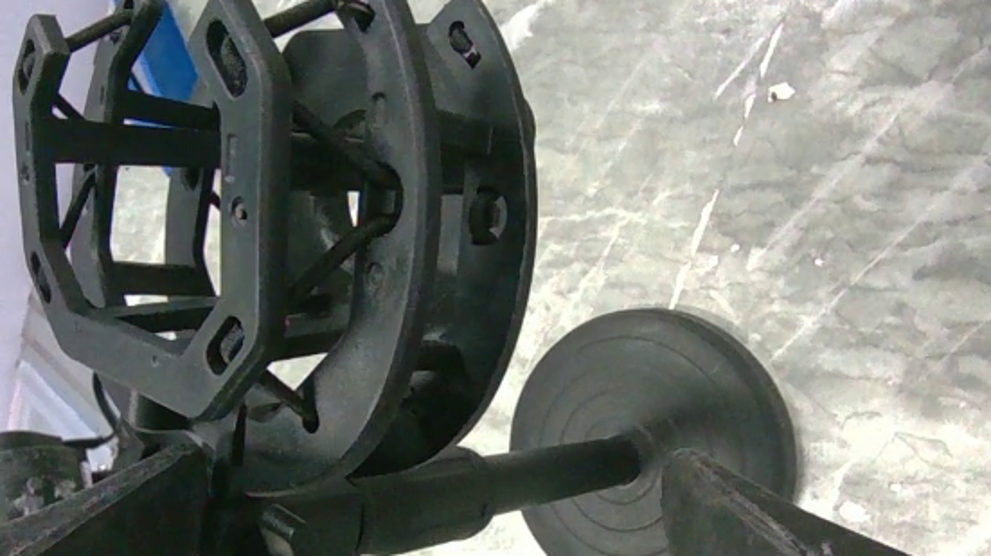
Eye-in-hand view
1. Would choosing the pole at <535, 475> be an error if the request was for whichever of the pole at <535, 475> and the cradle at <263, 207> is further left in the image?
yes
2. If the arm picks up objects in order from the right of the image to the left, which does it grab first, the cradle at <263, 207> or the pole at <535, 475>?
the pole
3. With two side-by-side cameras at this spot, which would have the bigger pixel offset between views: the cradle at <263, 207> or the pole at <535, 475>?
the cradle
